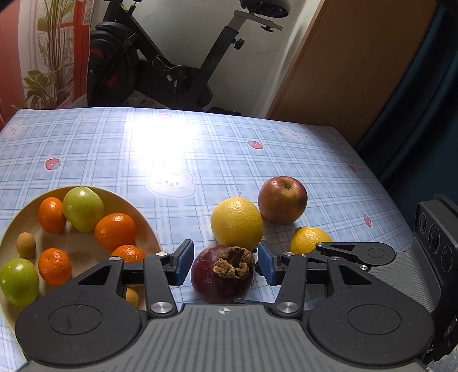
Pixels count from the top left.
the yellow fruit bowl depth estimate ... 0.18 metres
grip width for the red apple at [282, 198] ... 0.06 metres
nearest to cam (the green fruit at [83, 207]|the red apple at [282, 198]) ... the green fruit
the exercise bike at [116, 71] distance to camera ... 0.86 metres
